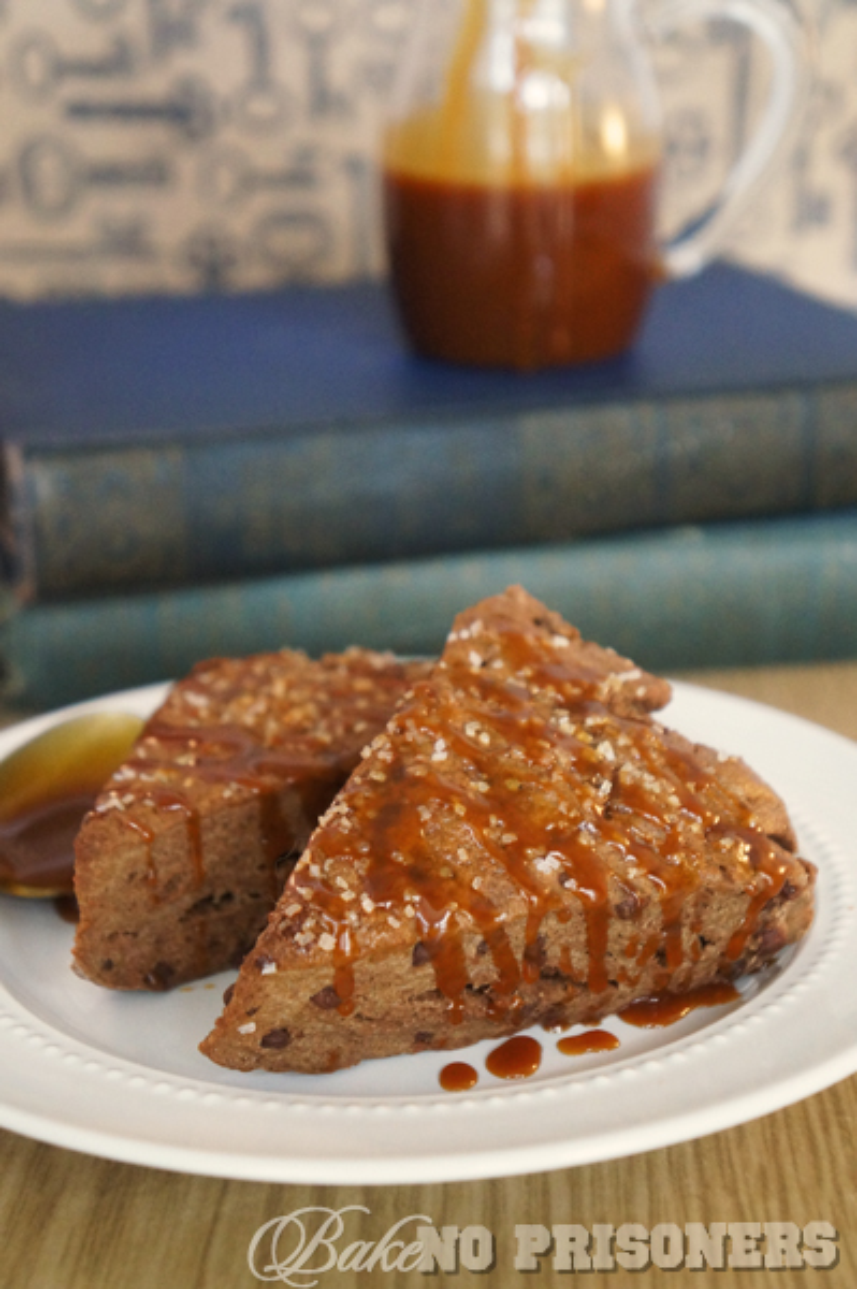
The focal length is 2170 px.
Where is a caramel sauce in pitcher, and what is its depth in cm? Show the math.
Position in the image: (523, 267)
Endpoints: (391, 267), (654, 265)
Size in pixels = √((654 - 391)² + (267 - 265)²) = 263 px
True size ≈ 6.2 cm
Distance from the camera = focal length · true size / size in pixels = 2170 · 6.2 / 263 = 51.2 cm
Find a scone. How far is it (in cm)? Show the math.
Position in the image: (516, 864)
Endpoints: (202, 1045), (739, 761)
Size in pixels = √((739 - 202)² + (1045 - 761)²) = 607 px
True size ≈ 10.3 cm
Distance from the camera = focal length · true size / size in pixels = 2170 · 10.3 / 607 = 36.8 cm
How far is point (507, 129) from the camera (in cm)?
49.4
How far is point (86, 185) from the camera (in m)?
0.633
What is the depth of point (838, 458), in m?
0.534
